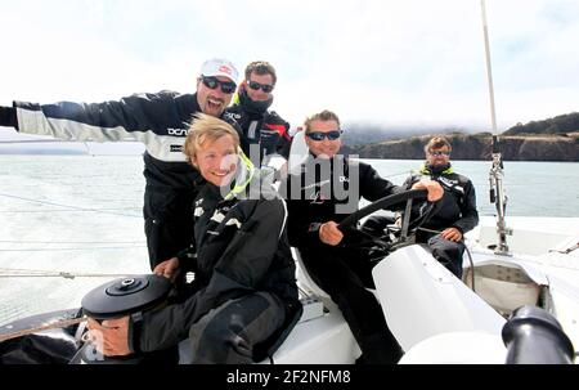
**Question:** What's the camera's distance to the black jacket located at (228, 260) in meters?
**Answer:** 1.59 metres

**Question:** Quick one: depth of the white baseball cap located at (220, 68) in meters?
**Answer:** 2.23 metres

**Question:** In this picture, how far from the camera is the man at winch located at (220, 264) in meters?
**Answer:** 1.60 metres

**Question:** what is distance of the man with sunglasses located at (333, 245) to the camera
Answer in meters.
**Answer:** 1.98 metres

